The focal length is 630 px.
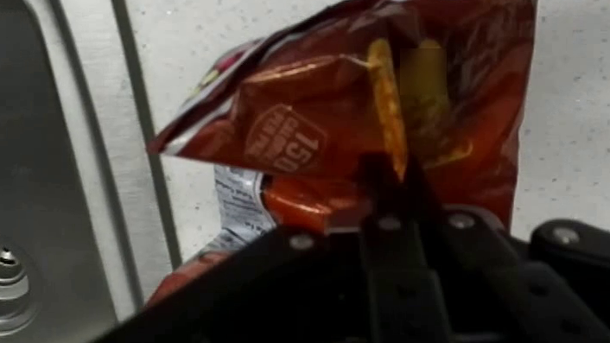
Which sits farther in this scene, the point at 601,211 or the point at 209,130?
the point at 601,211

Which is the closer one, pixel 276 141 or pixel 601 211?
pixel 276 141

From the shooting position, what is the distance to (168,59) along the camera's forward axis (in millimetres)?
330

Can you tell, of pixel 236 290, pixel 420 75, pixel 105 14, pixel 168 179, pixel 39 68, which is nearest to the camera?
pixel 236 290

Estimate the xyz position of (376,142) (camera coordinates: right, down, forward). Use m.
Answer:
(0.018, -0.007, 0.160)

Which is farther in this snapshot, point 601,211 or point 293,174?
point 601,211

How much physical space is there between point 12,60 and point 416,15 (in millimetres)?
394

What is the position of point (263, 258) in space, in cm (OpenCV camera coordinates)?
(-0.8, 1.6, 11.6)

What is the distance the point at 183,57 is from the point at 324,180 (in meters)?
0.187

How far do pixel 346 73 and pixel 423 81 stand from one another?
0.020m

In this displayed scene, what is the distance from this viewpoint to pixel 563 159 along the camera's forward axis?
1.150 ft

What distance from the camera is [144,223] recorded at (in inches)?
14.64

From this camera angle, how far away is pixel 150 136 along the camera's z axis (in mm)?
348

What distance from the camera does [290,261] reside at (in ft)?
0.379

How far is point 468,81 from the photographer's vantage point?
0.527ft

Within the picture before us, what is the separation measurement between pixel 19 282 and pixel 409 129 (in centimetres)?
51.1

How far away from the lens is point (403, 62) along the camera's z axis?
6.14 inches

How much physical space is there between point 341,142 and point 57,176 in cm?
40.2

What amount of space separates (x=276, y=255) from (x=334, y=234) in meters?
0.015

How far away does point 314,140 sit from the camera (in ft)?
0.529

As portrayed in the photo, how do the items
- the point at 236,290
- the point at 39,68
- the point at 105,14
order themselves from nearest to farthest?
the point at 236,290, the point at 105,14, the point at 39,68

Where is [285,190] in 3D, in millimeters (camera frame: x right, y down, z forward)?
(-5, 5, 172)

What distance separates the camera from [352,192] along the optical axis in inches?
6.52
